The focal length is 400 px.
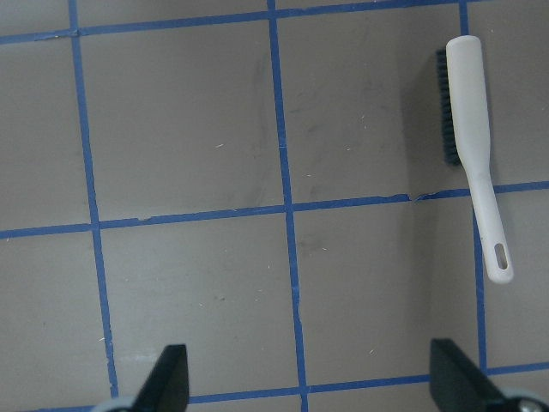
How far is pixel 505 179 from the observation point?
502mm

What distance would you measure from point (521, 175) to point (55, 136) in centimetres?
58.4

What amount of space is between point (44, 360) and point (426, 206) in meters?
0.529

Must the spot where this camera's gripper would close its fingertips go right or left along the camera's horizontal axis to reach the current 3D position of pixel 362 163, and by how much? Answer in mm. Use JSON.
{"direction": "right", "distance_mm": 96}

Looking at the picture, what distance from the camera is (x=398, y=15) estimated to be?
1.589ft

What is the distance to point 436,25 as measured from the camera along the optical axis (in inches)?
19.13

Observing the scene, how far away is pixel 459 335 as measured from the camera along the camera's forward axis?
0.517 meters

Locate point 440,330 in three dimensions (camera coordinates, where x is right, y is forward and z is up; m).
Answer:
(0.214, 0.516, -0.159)

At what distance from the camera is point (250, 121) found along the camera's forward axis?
49.2 cm

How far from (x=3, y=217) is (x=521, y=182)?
655 mm

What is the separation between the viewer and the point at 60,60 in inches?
19.03

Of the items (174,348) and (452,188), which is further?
(452,188)

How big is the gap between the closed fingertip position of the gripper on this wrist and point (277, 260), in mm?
346

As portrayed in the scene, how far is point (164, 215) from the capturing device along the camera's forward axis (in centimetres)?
49.9

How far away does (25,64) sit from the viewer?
0.483 m

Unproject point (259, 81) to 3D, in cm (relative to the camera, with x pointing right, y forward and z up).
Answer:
(-2.0, 48.9, 15.4)

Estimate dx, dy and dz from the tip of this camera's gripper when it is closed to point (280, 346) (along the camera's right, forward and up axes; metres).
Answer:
(-0.006, 0.354, -0.122)

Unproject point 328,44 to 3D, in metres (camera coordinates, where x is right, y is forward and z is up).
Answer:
(0.064, 0.486, 0.199)

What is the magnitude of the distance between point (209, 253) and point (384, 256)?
0.222m

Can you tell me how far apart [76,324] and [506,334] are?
55.6cm

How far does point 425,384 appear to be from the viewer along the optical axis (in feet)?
1.709

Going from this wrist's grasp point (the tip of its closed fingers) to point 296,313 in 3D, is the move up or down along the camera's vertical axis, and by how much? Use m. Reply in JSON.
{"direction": "down", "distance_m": 0.079}

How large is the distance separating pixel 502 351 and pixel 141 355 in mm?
470

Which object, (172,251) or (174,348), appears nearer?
(174,348)
